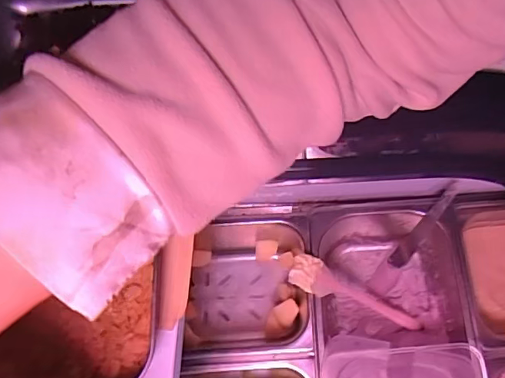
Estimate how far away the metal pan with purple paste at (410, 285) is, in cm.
60.2
